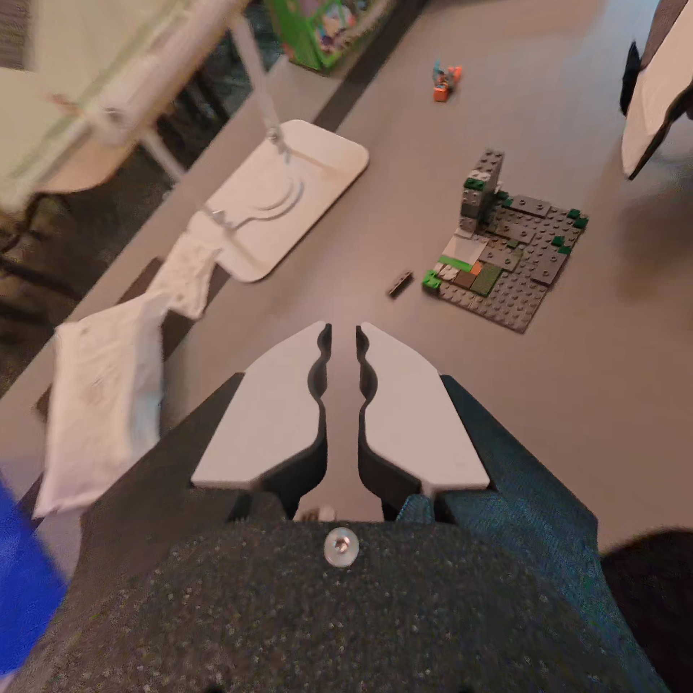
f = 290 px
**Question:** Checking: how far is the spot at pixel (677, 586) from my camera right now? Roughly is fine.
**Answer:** 17 cm, roughly.

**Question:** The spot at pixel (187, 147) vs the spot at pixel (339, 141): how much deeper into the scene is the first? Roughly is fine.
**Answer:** 127 cm farther.

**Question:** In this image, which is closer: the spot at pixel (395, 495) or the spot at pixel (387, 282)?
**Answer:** That would be the spot at pixel (395, 495).

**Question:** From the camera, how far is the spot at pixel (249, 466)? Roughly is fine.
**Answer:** That's 7 cm.

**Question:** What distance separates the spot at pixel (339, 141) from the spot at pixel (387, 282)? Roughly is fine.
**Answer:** About 22 cm, straight-line.

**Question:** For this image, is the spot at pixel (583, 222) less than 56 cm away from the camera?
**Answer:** Yes.

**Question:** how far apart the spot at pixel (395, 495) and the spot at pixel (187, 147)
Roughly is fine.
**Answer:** I get 216 cm.

